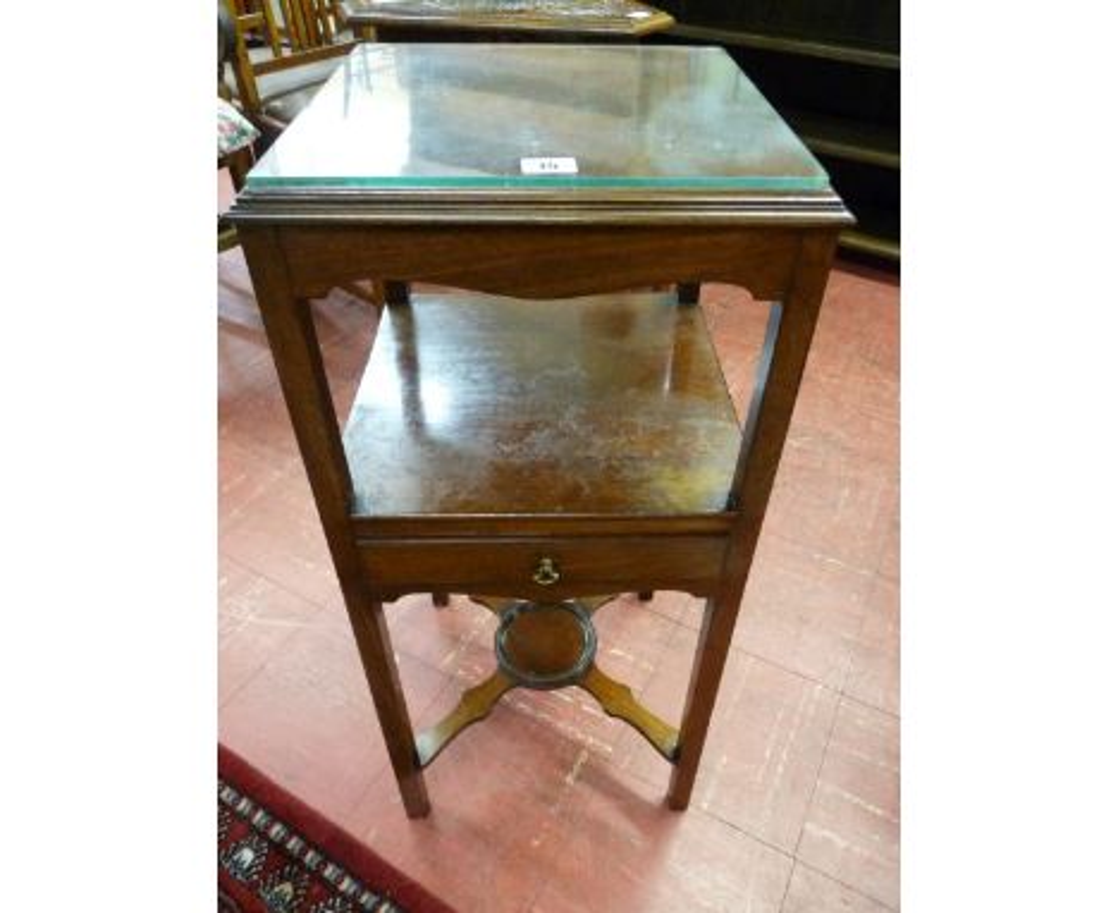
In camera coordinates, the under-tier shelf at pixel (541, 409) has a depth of 30.5 inches.
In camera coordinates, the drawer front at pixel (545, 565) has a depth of 28.0 inches.
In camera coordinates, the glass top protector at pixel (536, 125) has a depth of 23.5 inches.
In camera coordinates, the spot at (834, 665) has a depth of 44.9 inches.
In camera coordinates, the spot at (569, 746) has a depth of 41.3 inches.
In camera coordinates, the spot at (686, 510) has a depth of 27.2 inches.
